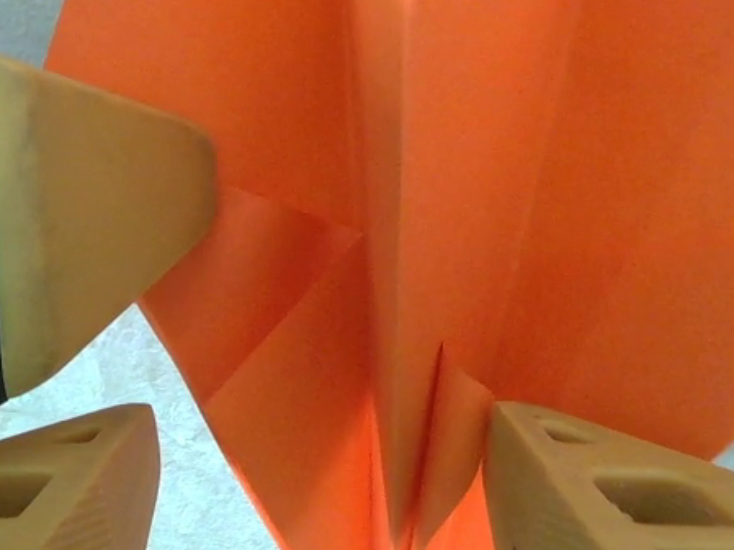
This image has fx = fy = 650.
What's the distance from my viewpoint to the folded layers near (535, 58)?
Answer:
0.094 meters
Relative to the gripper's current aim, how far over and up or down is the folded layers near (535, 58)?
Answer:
0.031 meters to the right, 0.049 meters up
